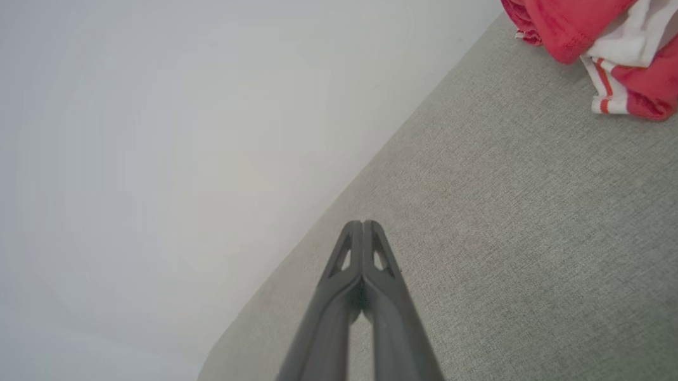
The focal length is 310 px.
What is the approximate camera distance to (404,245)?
0.261 m

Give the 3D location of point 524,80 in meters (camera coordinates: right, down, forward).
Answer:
(0.149, -0.089, 0.239)

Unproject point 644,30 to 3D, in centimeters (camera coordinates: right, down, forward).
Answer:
(15.5, -8.1, 14.2)

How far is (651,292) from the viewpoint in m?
0.119

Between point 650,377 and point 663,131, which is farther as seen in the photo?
point 663,131

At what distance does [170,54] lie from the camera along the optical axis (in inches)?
19.59

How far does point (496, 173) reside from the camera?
0.707 feet

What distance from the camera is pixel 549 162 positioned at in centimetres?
18.6

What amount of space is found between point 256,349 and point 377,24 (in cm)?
52.8

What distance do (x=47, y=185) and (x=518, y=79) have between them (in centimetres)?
74.9

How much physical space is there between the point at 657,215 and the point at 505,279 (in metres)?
0.078

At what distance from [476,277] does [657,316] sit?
87 millimetres

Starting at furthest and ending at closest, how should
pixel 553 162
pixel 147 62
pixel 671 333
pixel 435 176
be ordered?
pixel 147 62, pixel 435 176, pixel 553 162, pixel 671 333

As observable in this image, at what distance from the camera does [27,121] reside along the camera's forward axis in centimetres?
50.6

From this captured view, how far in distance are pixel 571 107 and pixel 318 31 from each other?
423 mm

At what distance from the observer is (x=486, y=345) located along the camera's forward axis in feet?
0.555

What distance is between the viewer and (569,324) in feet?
0.460

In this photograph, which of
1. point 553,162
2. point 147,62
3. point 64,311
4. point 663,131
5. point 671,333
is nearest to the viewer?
point 671,333

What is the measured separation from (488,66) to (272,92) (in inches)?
14.28

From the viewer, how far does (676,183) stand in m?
0.126

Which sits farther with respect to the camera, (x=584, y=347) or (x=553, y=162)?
(x=553, y=162)

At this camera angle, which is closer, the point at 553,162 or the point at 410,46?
the point at 553,162

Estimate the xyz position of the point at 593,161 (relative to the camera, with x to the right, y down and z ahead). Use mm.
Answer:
(140, -16, 163)
